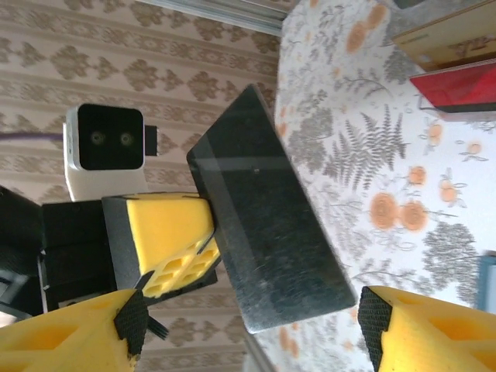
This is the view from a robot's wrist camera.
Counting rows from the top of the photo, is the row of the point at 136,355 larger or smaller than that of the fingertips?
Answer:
The row number is larger for the point at 136,355.
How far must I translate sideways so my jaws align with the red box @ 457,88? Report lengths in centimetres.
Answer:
15.3 centimetres to the right.
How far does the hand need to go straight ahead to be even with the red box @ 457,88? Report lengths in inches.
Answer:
I'd say 6.3 inches.
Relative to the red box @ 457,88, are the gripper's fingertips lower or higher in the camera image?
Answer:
The gripper's fingertips are lower in the camera image.
